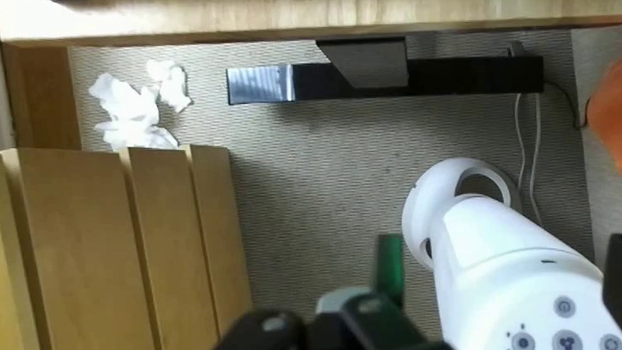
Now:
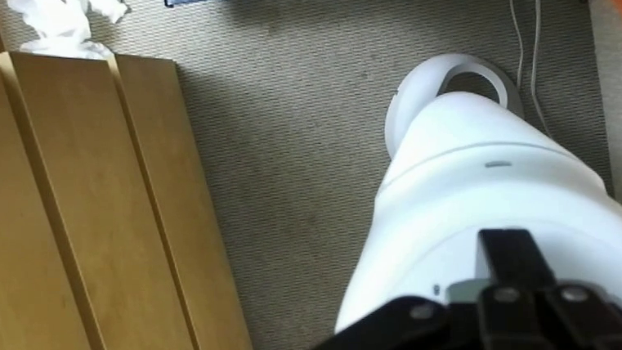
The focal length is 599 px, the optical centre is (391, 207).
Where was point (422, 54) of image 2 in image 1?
[439, 156]
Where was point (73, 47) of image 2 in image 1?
[141, 130]
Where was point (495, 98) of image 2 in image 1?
[500, 197]
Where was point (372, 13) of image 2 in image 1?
[398, 119]
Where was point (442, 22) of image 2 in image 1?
[457, 131]
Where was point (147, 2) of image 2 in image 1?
[208, 96]
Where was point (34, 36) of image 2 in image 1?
[107, 118]
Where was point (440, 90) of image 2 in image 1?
[456, 189]
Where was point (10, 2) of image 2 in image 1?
[90, 89]
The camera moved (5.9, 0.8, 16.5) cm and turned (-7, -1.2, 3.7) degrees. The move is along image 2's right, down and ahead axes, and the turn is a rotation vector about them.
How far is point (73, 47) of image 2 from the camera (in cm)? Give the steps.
In image 1: (141, 130)
Lens distortion: small
With the camera's turn undone = (141, 130) rotated by (7, 1.2, -3.7) degrees = (143, 71)
Disparity in x = 143 - 73 = 70 px
Pixels from centre = 143 - 391 = -248 px
Depth = (focal length * move right - pixels from centre * move ahead) / disparity = (599 * 5.9 - (-248) * 16.5) / 70 = (3534.1 - (-4092)) / 70 = 7626.1 / 70 = 108.9 cm
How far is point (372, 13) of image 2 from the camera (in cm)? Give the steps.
In image 1: (398, 119)
Lens distortion: small
With the camera's turn undone = (398, 119) rotated by (7, 1.2, -3.7) degrees = (403, 42)
Disparity in x = 403 - 372 = 31 px
Pixels from centre = 403 - 391 = 12 px
Depth = (focal length * move right - pixels from centre * move ahead) / disparity = (599 * 5.9 - 12 * 16.5) / 31 = (3534.1 - 198) / 31 = 3336.1 / 31 = 107.6 cm
